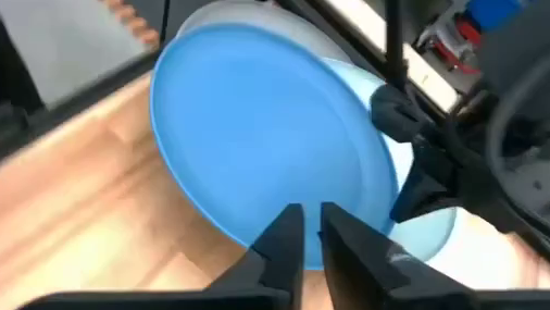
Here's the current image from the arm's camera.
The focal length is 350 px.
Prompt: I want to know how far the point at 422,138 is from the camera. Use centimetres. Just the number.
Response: 27.0

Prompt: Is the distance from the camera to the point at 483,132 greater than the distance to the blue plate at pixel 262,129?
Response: No.

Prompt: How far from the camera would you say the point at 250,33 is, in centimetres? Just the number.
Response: 34.3

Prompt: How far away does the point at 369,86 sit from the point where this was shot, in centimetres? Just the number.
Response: 44.0

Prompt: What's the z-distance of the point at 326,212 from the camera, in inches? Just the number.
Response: 3.9

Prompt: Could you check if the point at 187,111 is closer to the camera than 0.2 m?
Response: No.

